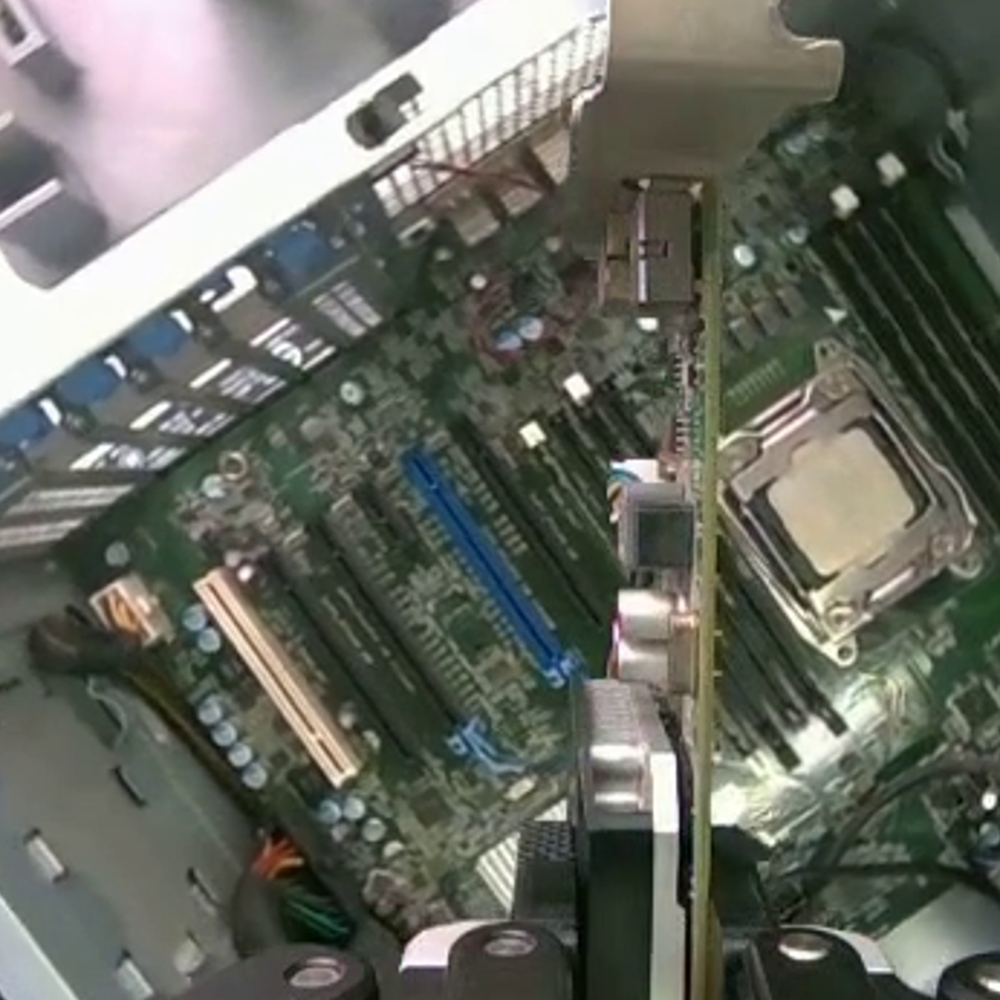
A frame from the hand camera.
Would a ruler show the processor socket as wider than 10 cm? True or false?
false
Checking: how far is the processor socket from my camera right now? I need it in centimeters. Round it.
40
